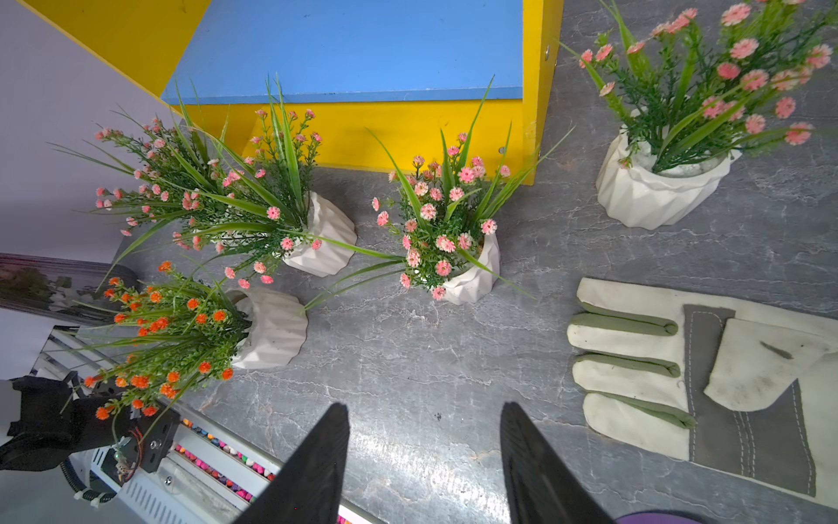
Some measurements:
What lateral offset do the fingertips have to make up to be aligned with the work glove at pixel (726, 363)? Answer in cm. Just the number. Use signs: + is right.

25.3

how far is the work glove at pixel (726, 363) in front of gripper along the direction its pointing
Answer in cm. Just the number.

12.1

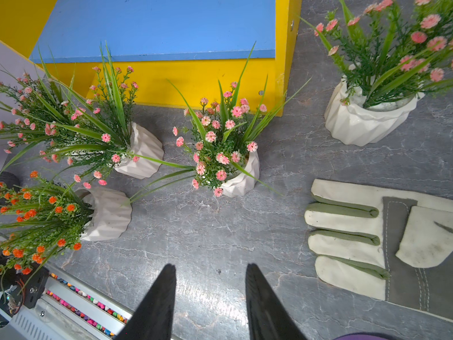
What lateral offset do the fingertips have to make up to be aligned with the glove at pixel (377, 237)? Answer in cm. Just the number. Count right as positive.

22.0

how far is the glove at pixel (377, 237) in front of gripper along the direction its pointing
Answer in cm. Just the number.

12.5

